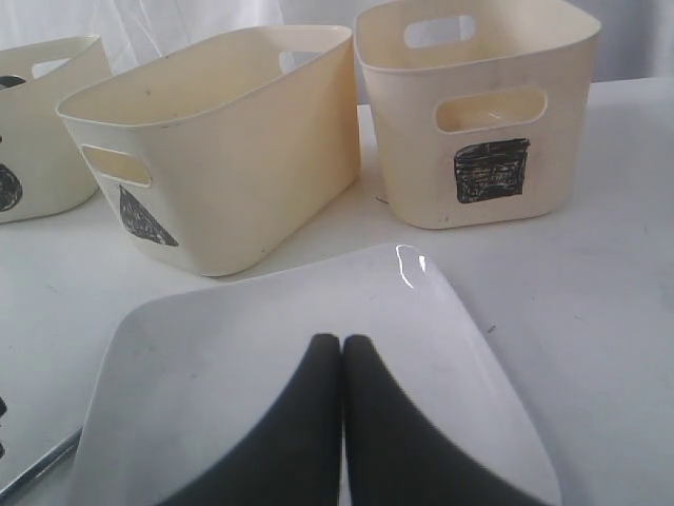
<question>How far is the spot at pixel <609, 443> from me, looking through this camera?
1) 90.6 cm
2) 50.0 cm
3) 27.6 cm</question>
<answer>3</answer>
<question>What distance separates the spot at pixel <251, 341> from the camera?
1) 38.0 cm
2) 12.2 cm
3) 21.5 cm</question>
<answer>1</answer>
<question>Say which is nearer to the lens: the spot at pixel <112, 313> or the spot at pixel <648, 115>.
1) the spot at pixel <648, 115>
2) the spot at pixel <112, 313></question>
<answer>2</answer>
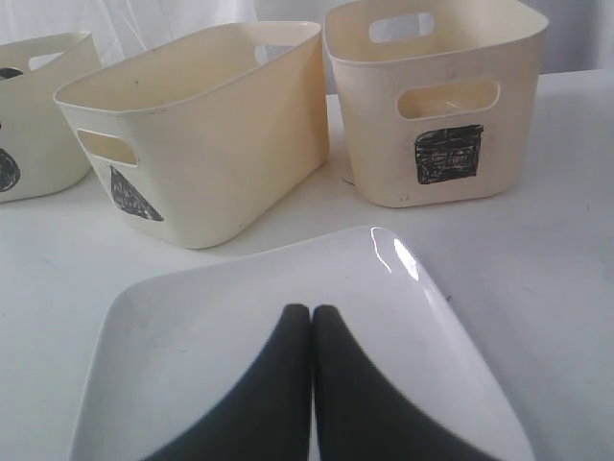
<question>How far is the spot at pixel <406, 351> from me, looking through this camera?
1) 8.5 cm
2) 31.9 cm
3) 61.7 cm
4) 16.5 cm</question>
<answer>2</answer>
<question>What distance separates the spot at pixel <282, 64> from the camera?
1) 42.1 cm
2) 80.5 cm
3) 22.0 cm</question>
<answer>1</answer>
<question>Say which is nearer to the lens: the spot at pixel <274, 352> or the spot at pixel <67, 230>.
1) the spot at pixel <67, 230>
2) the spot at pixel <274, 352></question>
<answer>2</answer>
